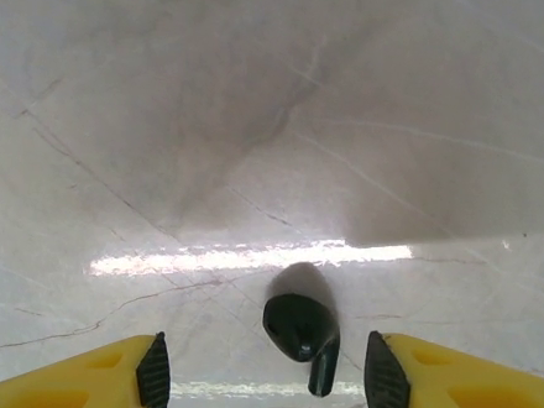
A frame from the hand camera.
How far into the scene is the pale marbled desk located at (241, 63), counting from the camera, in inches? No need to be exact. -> 4 in or so.
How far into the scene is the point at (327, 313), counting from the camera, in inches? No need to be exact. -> 5 in or so.
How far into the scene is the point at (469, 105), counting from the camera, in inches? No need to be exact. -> 4 in or so.
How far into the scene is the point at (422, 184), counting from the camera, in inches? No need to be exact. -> 4 in or so.
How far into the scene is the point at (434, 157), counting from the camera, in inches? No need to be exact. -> 4 in or so.
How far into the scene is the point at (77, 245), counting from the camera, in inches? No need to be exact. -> 5 in or so.
